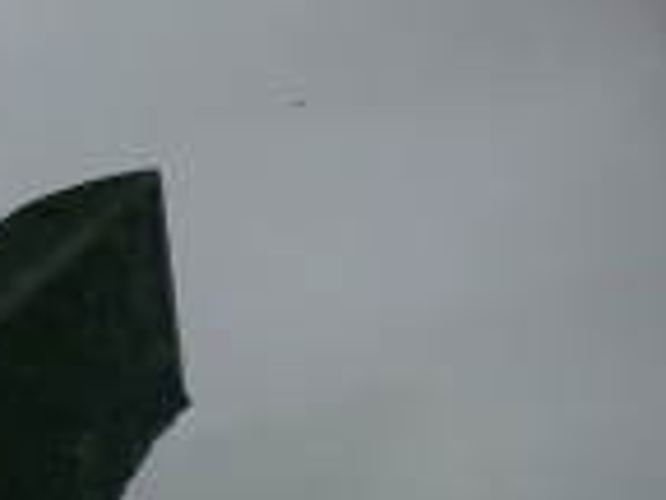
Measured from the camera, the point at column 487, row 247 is 0.191 m away.
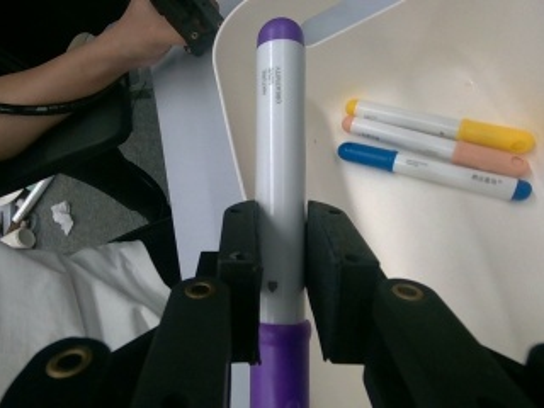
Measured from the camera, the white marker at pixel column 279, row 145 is 0.107 m away.
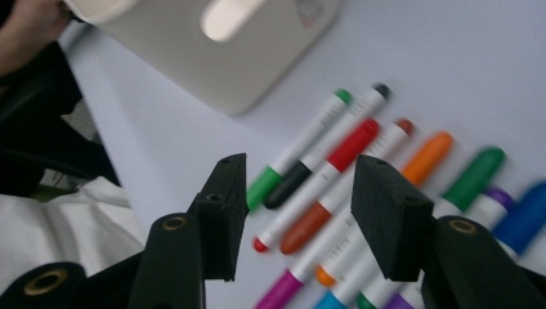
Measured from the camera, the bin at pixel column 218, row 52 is 0.204 m away.
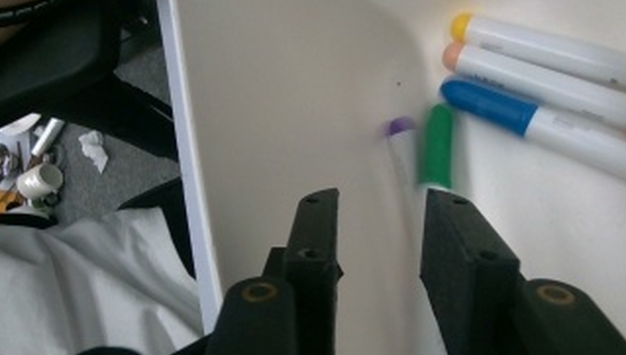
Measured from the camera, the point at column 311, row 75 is 0.167 m away.
